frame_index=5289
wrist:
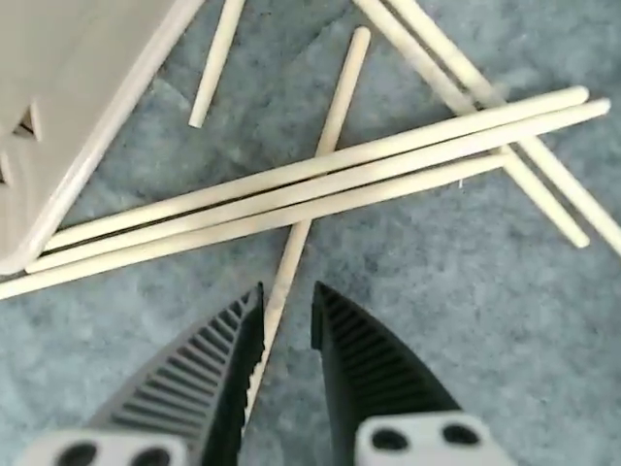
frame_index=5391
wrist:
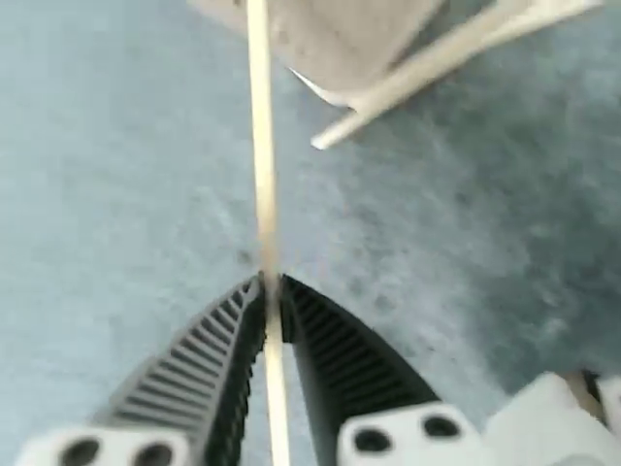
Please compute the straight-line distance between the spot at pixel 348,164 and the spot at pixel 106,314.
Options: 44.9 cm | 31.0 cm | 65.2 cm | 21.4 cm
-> 21.4 cm
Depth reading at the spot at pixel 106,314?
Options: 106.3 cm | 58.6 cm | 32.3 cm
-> 32.3 cm
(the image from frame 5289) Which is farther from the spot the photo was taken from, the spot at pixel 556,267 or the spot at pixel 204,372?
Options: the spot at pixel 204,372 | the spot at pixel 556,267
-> the spot at pixel 556,267
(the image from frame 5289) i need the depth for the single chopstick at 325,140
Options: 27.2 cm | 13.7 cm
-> 13.7 cm
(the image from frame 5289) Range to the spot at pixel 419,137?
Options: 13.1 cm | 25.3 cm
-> 13.1 cm
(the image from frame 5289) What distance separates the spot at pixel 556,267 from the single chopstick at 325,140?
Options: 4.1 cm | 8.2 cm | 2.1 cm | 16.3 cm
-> 8.2 cm
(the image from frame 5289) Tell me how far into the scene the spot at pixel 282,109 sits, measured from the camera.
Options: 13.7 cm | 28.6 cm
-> 13.7 cm
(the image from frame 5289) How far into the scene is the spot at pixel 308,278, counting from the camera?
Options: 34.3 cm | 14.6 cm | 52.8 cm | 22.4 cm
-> 14.6 cm
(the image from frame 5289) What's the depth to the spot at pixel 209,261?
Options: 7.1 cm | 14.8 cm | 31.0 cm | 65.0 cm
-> 14.8 cm
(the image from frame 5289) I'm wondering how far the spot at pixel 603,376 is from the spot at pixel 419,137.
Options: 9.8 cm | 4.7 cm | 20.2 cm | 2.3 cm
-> 9.8 cm
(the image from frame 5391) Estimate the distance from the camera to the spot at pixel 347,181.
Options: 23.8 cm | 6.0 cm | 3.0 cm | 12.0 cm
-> 23.8 cm
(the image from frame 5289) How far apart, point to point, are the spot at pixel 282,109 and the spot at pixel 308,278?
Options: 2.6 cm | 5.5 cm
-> 5.5 cm
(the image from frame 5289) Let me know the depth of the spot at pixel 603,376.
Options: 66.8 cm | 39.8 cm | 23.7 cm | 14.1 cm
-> 14.1 cm
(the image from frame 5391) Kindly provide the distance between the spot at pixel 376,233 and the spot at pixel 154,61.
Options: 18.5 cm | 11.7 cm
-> 18.5 cm
